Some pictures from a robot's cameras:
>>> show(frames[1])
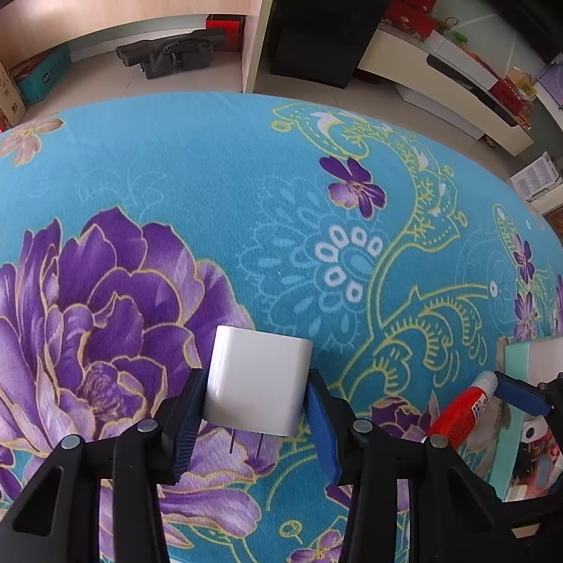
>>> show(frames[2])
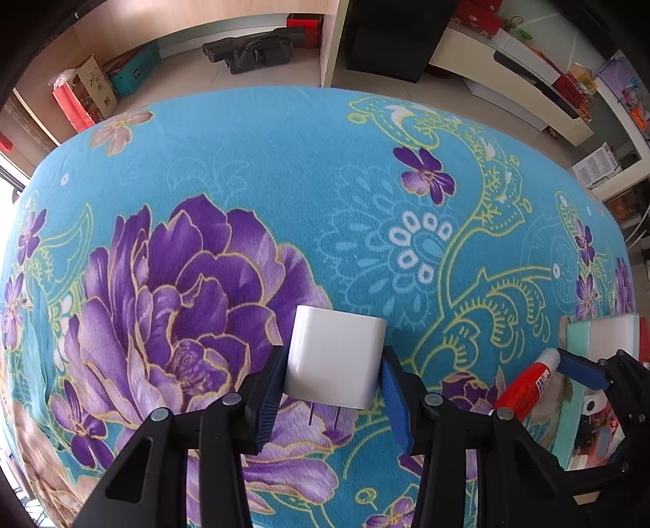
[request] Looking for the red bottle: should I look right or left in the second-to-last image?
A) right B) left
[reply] A
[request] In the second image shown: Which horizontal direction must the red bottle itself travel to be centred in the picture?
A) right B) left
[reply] B
